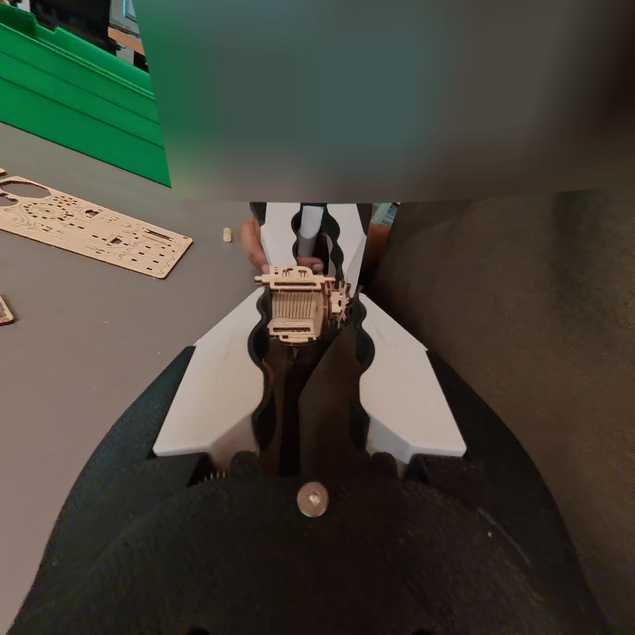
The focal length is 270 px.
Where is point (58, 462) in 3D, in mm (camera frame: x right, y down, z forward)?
(-122, 68, 125)

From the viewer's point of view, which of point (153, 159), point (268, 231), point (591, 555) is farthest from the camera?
point (153, 159)

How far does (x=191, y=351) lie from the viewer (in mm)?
91

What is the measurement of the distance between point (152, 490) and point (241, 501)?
0.80 inches

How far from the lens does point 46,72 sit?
302 mm

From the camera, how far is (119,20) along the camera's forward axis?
14.607ft

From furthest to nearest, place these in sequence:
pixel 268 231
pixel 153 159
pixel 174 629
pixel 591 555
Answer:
pixel 153 159
pixel 268 231
pixel 591 555
pixel 174 629

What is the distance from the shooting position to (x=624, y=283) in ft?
0.34

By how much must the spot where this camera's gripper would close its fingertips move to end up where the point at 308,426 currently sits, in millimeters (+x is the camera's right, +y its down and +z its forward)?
(-6, 89, 31)

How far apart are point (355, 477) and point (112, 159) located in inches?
19.10

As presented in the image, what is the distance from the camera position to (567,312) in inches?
4.53

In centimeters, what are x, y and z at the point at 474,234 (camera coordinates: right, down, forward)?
(9.8, -5.1, 16.6)

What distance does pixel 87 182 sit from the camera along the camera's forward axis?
313 millimetres

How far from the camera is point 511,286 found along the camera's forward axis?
13.7cm

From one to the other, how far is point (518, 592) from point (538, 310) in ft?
0.39

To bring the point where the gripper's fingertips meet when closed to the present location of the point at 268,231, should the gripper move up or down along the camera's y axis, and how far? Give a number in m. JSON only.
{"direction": "up", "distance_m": 0.043}

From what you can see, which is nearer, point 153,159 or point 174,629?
point 174,629

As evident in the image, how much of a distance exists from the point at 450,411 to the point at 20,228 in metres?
0.33

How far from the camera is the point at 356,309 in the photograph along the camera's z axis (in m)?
0.13

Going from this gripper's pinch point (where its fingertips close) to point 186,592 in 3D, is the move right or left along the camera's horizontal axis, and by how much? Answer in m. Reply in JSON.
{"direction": "left", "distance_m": 0.020}

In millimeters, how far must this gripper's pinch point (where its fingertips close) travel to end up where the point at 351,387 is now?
80

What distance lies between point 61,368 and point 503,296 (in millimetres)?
250

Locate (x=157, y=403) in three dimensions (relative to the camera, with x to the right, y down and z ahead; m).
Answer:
(-0.044, 0.023, 0.073)

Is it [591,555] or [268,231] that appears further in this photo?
[268,231]

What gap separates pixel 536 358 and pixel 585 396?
0.02m

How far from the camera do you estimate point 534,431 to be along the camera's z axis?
0.357 ft
